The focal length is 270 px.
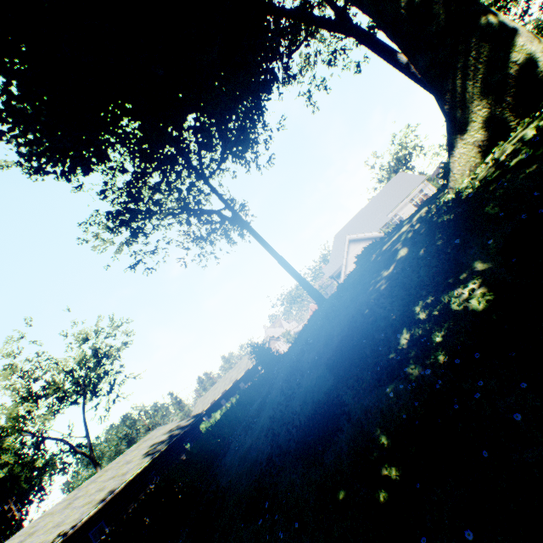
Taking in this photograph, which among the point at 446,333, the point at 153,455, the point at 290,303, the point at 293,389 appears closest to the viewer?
the point at 446,333

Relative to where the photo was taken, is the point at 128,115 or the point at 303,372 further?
the point at 128,115

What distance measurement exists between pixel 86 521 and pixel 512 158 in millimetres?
27772

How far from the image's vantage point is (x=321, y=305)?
14.7 meters

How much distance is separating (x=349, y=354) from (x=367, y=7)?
32.7 ft

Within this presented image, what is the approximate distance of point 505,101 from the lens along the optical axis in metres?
6.66

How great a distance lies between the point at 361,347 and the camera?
648 centimetres

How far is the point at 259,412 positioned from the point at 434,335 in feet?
28.7

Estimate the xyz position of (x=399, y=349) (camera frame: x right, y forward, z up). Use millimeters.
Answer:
(2476, 5266, -1506)

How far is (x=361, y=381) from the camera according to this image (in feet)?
19.2

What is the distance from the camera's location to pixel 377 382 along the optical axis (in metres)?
5.25

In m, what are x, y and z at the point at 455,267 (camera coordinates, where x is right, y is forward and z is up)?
(3.57, 5.27, 0.07)

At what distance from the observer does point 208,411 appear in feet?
167

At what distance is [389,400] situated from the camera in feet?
15.7

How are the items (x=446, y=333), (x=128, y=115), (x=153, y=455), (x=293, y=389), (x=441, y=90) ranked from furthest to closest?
(x=153, y=455) → (x=128, y=115) → (x=293, y=389) → (x=441, y=90) → (x=446, y=333)

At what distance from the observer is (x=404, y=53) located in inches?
307

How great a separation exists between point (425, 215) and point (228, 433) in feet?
60.4

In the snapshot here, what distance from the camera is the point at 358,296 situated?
8.91m

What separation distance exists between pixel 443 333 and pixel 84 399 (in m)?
43.2

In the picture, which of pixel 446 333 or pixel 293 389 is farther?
pixel 293 389

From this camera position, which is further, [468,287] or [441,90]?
[441,90]

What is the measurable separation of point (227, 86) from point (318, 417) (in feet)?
60.7

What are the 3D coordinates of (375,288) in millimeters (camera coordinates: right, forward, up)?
(3065, 8008, -513)
